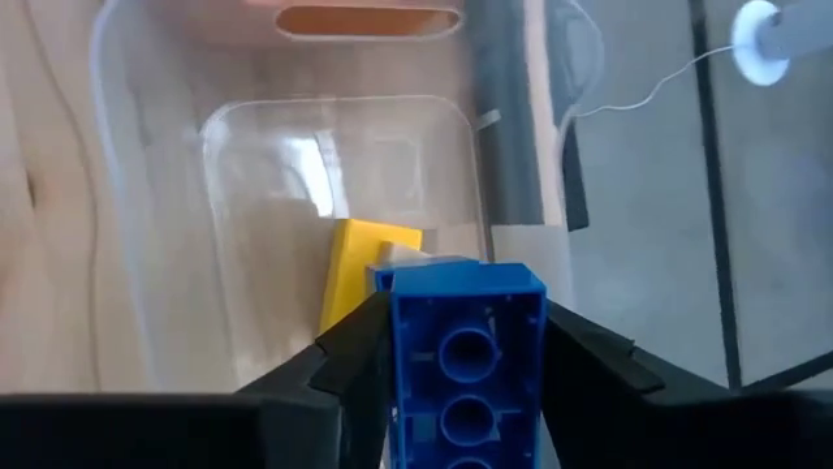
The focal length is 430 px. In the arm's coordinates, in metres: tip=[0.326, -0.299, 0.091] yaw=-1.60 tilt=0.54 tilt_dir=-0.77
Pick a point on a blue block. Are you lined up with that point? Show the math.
Blue block: pixel (464, 352)
Spot straight below the gripper: (460, 308)
Error right in the picture ~ -0.008 m
Error up in the picture ~ -0.007 m
Picture right, in the arm's axes = (cos(yaw), sin(yaw)) = (cos(-1.60), sin(-1.60)) = (-0.029, -1.000)
Picture up, in the arm's axes = (-sin(yaw), cos(yaw)) = (1.000, -0.029)
Move = error right * picture right + error up * picture up = -0.008 * (-0.029, -1.000) + (-0.007) * (1.000, -0.029) = (-0.007, 0.008) m
Goal = tip + move = (0.326, -0.299) + (-0.007, 0.008) = (0.319, -0.291) m
Distance to move = sqrt((-0.007)**2 + 0.008**2) = 0.011 m
Lined up (within 0.02 m)? 0.011 < 0.02, so yes
